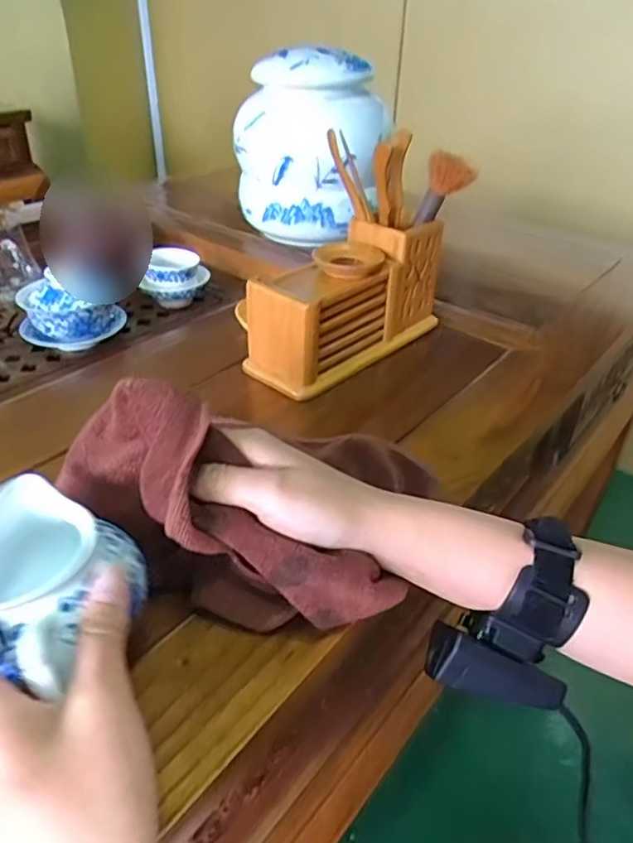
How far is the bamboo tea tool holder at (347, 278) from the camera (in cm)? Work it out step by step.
Endpoints: (409, 131), (273, 388)
Real size ≈ 24.9 cm
Size in pixels = √((409 − 273)² + (388 − 131)²) = 291 px
Focal length ≈ 600 px
Distance from the camera = focal length × real size ÷ size in pixels = 600 × 24.9 ÷ 291 = 51.3 cm
